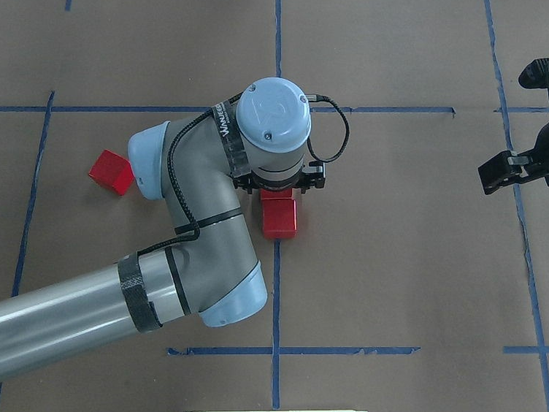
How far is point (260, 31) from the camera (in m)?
0.951
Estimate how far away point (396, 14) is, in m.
0.972
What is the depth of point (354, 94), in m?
0.908
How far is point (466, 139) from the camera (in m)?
0.883
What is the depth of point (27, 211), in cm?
82.5
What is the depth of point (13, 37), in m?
0.941
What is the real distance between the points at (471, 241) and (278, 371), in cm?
36.5
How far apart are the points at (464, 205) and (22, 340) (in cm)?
65.6
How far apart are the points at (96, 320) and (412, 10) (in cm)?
78.0
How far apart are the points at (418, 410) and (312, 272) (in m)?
0.247
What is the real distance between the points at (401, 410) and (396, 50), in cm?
60.4
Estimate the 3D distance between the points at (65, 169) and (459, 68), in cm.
71.5
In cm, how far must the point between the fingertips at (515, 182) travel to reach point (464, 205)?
15.0
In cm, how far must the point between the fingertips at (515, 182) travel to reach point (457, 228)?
15.4
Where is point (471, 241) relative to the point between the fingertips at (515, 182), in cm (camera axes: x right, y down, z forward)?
-1.6, 9.7, 12.3
